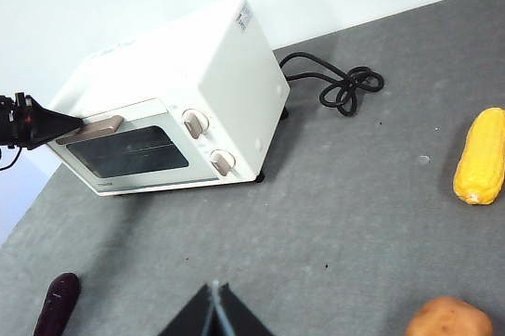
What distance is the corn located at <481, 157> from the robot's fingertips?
417 mm.

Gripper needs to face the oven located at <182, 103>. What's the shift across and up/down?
Left 43 mm, up 10 mm.

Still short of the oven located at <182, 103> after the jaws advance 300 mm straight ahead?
Yep.

